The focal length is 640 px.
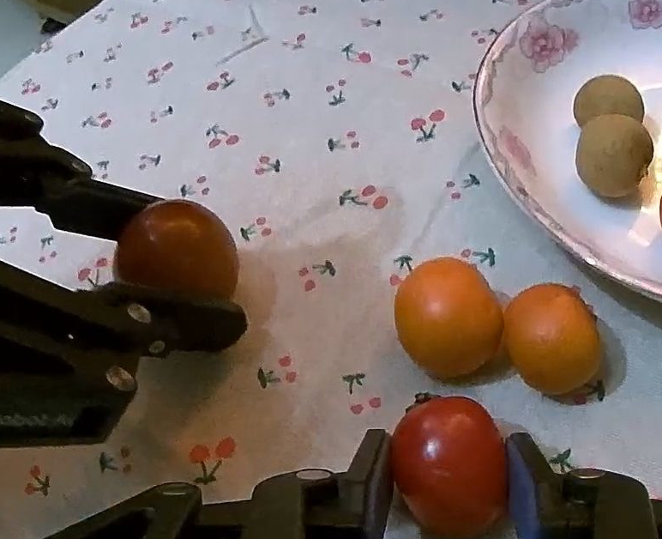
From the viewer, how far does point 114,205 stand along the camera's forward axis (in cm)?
19.2

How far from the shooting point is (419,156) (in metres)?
0.24

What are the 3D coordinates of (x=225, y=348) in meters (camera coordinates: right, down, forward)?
(-0.033, 0.024, 0.194)

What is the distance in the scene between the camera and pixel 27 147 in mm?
172

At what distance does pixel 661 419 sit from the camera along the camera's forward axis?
0.16 m

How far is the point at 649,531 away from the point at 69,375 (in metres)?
0.11

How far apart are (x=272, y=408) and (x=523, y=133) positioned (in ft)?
0.42

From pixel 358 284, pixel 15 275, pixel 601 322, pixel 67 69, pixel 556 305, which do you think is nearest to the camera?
pixel 15 275

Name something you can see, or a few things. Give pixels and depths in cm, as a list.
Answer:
- bright red tomato (449, 465): 12.4 cm

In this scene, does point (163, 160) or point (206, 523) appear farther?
point (163, 160)

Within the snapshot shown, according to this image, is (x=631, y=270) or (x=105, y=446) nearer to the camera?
(x=631, y=270)

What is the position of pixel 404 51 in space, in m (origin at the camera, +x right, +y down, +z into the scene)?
(0.032, -0.102, 0.284)

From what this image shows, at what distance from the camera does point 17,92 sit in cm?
34.1

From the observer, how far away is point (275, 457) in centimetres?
18.2

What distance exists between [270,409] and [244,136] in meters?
0.13

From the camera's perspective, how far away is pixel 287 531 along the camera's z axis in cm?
8.0

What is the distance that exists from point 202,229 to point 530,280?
10.3cm

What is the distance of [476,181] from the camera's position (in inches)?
8.86
